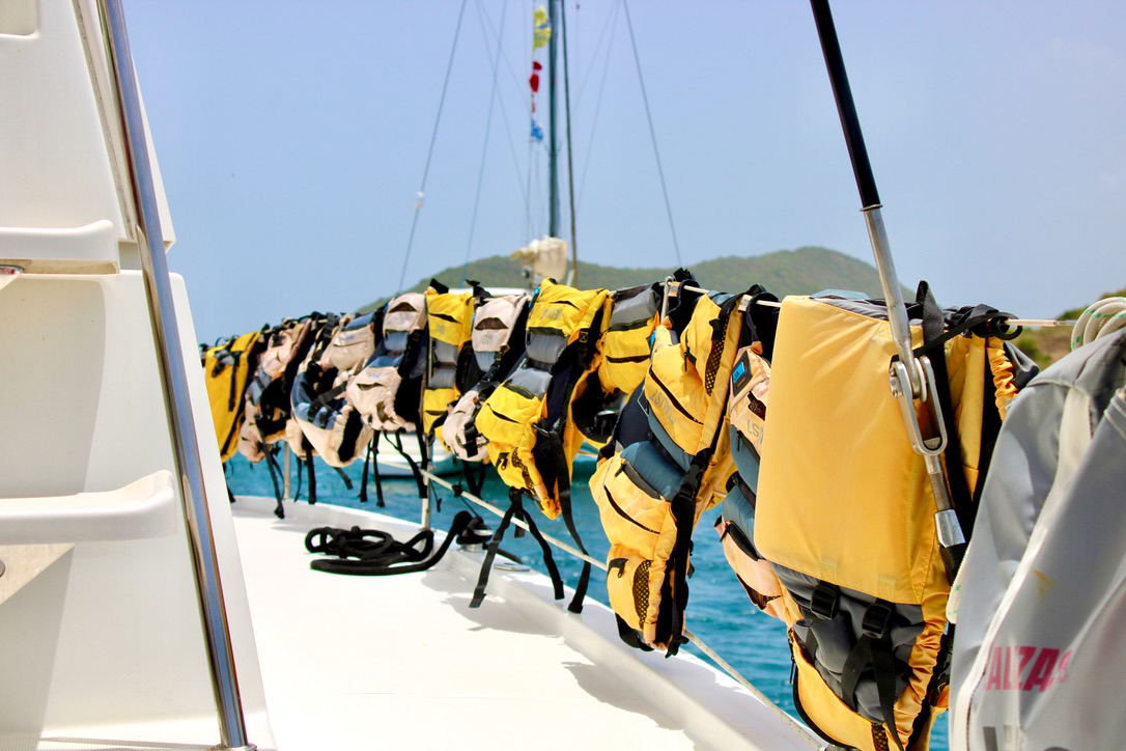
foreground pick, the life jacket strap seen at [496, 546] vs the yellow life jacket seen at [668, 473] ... The yellow life jacket
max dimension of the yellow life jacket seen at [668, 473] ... 0.55 m
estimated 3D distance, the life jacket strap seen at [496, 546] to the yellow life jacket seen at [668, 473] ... 0.77 m
